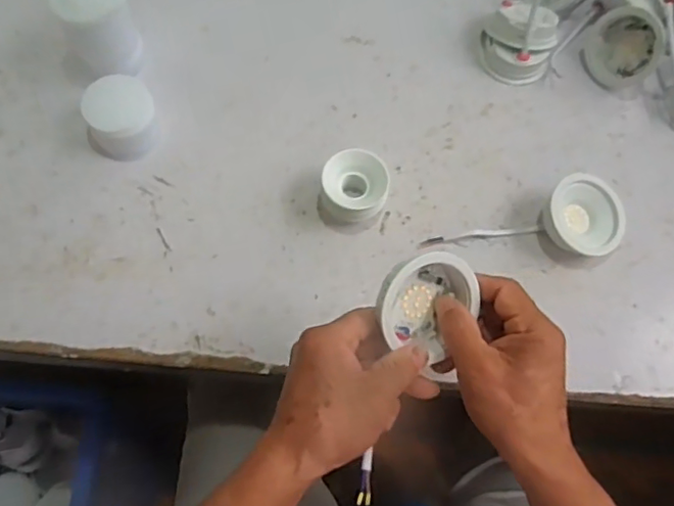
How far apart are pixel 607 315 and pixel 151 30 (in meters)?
0.51

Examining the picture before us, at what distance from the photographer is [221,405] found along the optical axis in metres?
0.65

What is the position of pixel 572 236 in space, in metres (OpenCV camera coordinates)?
(0.198, -0.014, 0.507)

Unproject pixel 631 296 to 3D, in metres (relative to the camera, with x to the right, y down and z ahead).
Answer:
(0.254, 0.037, 0.522)

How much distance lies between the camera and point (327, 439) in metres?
0.33

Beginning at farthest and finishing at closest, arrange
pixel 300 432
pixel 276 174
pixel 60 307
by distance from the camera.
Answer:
pixel 276 174 > pixel 60 307 > pixel 300 432

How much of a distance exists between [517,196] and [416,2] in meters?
0.24

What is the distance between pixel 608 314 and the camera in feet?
1.69

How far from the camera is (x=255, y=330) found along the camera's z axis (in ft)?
1.63

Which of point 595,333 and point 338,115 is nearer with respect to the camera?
point 595,333

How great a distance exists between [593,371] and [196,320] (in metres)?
0.34

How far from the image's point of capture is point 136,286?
1.658 ft

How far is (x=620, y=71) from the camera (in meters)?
0.60

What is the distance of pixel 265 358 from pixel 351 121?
0.794 feet

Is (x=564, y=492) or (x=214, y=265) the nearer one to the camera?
(x=564, y=492)

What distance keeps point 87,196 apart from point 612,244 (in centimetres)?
46.5

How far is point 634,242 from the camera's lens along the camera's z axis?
1.763 ft

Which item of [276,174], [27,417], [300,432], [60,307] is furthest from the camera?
[27,417]

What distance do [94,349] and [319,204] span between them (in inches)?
8.96

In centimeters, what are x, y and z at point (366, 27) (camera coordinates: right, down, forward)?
(2.9, -23.6, 61.5)

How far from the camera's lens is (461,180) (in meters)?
0.56

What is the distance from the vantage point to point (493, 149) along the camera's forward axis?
1.872ft

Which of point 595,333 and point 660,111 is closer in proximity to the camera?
point 595,333
